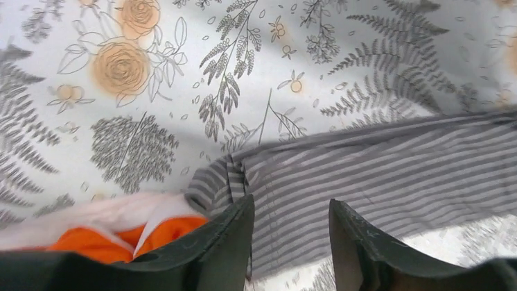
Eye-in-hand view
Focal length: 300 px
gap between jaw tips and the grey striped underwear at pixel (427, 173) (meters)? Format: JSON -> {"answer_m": 0.136}
